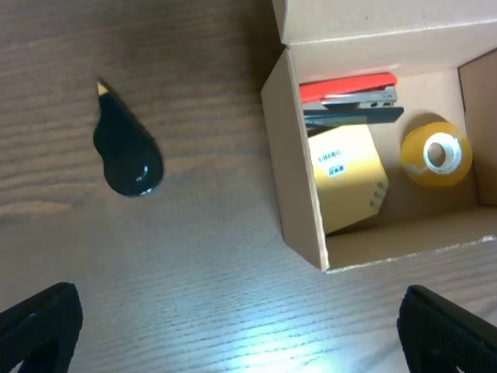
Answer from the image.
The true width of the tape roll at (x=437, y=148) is 6 cm.
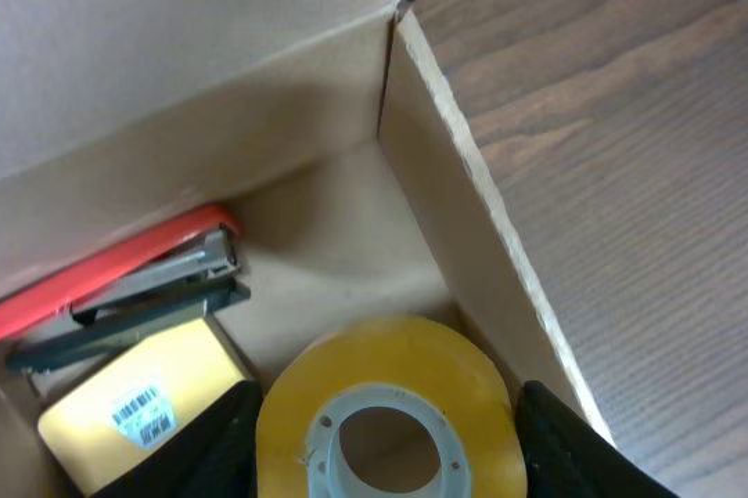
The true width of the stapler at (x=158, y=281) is 4 cm.
